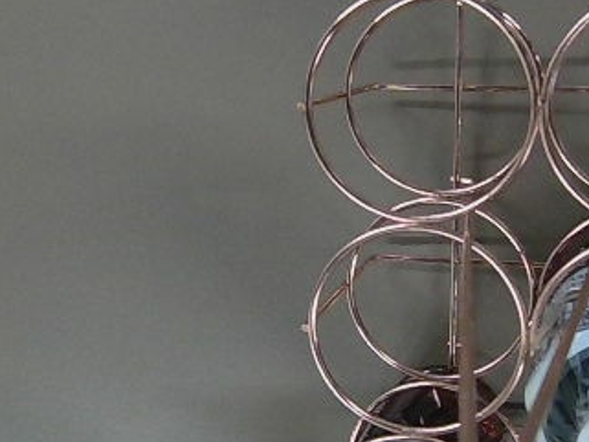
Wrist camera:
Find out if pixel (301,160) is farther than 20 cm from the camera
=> Yes.
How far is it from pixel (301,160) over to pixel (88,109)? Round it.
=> About 12 cm.
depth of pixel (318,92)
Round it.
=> About 44 cm.
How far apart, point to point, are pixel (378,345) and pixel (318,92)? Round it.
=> About 14 cm.
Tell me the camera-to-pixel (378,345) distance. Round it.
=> About 46 cm.
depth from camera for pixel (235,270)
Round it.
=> About 47 cm.
